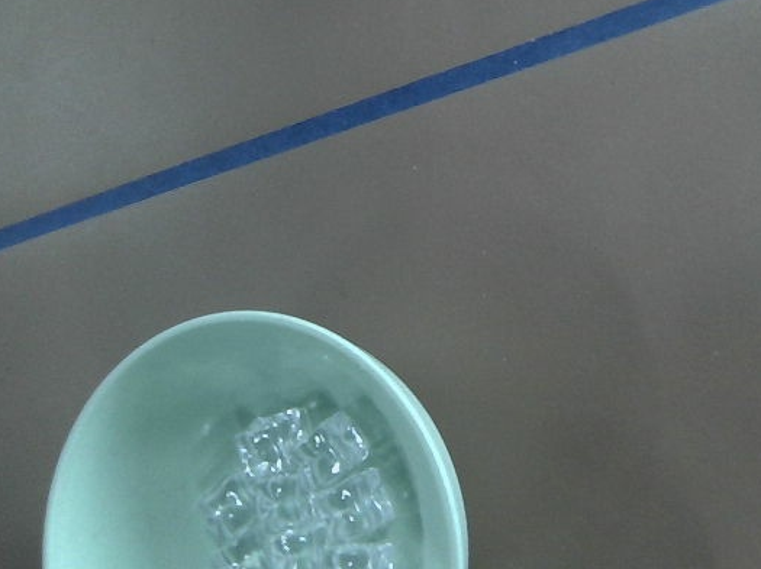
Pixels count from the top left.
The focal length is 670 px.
If you had to point to where the bowl seen at column 151, row 443 is, would you point left or right of centre?
=> left
As a diptych made by cutting this image in two, which panel shows the part of the bowl seen at column 151, row 443, left or right?
=> left
